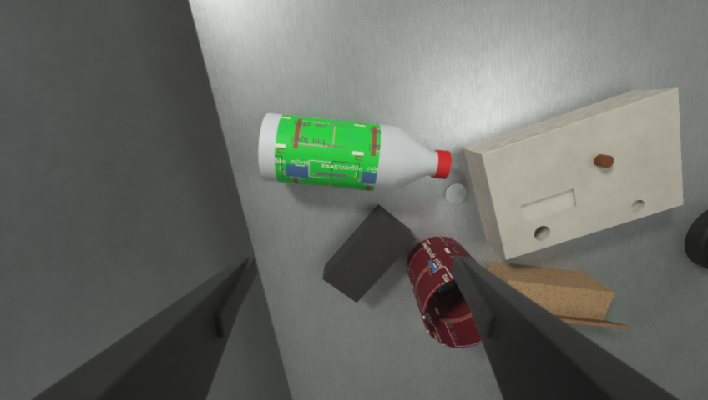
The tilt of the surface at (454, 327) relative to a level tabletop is 89 degrees.
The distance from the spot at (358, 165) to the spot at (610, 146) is 25 cm.
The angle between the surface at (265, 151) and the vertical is 88 degrees.
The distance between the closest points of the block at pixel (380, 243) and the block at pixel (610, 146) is 9 cm.
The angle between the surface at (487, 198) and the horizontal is 90 degrees.
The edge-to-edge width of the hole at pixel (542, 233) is 2 cm.
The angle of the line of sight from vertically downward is 16 degrees.
